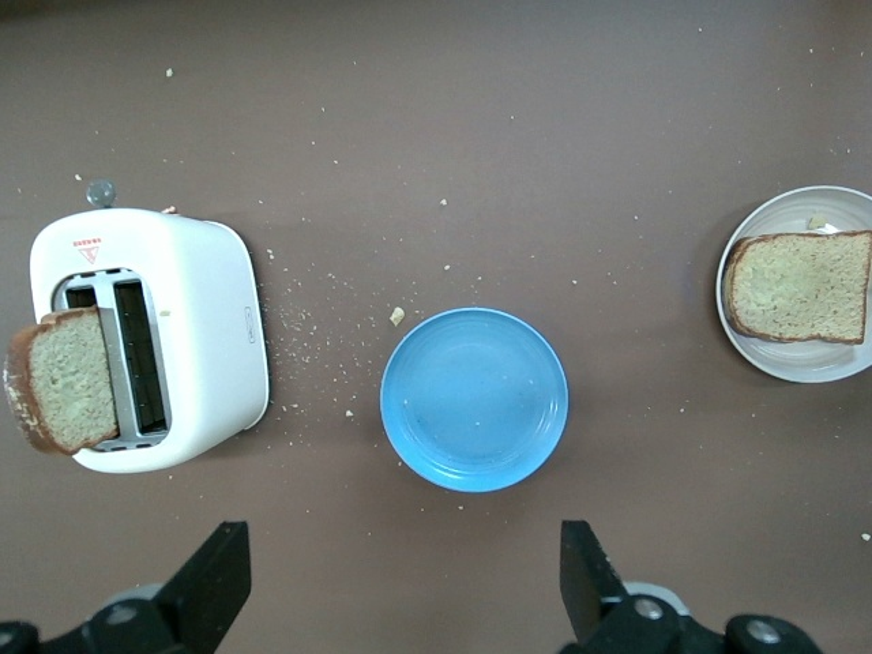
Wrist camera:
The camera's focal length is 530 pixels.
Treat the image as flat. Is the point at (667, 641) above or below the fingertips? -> below
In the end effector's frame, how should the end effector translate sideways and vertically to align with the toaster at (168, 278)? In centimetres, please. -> 21.0 to the left and 8.3 up
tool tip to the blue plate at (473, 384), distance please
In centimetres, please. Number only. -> 41.0
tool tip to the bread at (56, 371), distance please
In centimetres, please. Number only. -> 35.2
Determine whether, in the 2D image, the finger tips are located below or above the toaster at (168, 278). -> below
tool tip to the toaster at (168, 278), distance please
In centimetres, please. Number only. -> 34.9
